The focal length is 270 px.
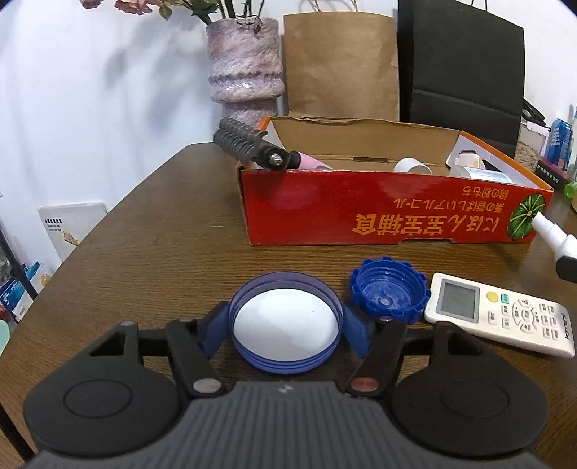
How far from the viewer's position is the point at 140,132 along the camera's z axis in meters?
0.540

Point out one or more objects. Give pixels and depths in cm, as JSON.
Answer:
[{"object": "ridged blue cap", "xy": [388, 292], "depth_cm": 16.0}, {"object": "white remote", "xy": [498, 314], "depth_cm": 13.2}]

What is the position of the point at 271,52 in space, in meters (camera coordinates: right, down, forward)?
(-0.026, -0.302, 0.354)

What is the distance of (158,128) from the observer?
0.535 metres

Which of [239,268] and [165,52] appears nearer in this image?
[239,268]

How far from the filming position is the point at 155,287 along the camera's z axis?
18.8 centimetres

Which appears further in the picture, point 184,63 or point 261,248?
point 184,63

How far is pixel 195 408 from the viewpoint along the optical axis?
4.9cm

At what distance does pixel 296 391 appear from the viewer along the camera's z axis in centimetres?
5.8

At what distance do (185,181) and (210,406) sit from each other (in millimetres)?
349

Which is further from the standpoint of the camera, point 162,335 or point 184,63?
point 184,63

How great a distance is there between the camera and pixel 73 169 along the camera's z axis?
0.602 m

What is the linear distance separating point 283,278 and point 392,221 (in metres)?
0.107

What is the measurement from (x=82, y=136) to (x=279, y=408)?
2.684 feet

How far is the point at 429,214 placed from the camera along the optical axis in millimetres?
200

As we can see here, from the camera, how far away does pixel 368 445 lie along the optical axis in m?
0.039

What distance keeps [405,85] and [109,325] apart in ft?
1.698

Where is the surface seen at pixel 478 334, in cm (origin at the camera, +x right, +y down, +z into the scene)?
(11.9, 5.9, 12.9)
